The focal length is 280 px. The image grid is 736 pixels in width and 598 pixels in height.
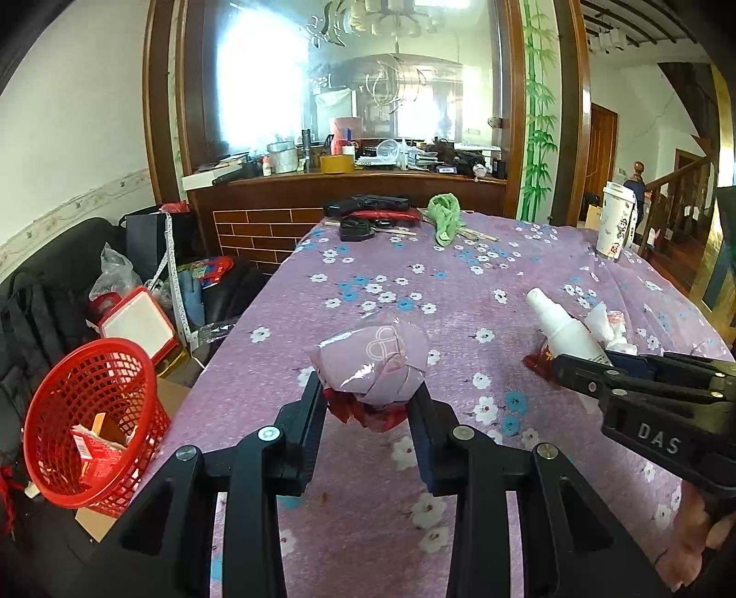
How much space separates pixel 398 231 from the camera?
56.3 centimetres

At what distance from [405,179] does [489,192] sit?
0.271m

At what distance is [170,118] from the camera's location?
87.8 centimetres

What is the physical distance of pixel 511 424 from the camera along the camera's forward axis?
201mm

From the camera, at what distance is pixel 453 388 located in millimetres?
239

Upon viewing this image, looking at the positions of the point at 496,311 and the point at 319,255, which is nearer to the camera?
the point at 496,311

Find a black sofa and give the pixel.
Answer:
(71,253)

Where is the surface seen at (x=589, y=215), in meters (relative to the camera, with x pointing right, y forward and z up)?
(2.739, 2.534, 1.106)

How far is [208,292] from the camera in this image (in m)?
0.835

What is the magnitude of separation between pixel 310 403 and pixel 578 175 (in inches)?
41.13

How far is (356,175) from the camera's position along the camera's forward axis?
0.781 m

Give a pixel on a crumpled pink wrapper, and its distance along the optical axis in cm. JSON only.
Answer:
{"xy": [375, 360], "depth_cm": 9.3}

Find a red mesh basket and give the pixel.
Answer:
(87, 422)

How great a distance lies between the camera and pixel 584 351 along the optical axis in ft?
0.430

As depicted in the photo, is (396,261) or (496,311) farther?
(396,261)

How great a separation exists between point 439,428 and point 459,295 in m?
0.306

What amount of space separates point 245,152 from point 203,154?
0.207 m

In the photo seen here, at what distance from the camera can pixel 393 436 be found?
0.664ft

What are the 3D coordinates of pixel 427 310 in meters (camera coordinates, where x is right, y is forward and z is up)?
(0.074, 0.339, -0.006)

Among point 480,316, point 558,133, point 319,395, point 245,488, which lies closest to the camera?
point 245,488
